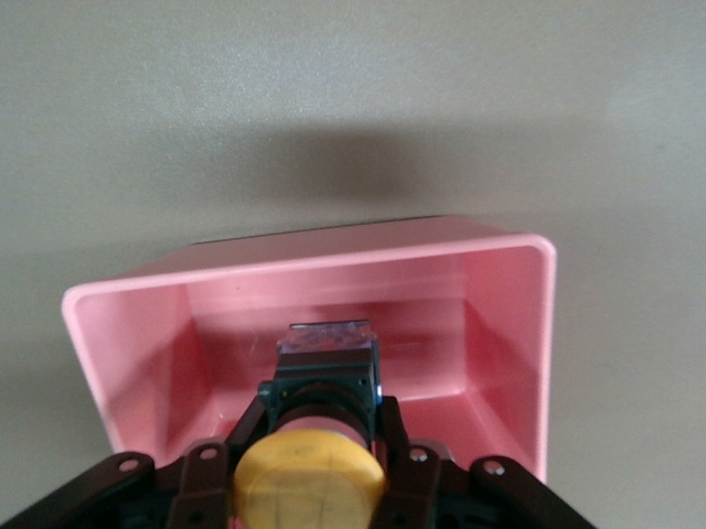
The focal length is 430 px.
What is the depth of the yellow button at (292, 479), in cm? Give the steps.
True size ≈ 3.5 cm
Edge pixels: (234, 479), (384, 479)
Apparent size = 384 − 234 = 150 px
Depth = focal length × true size ÷ apparent size = 430 × 3.5 ÷ 150 = 10.0 cm
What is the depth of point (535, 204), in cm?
19.1
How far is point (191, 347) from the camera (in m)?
0.19
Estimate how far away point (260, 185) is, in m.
0.18
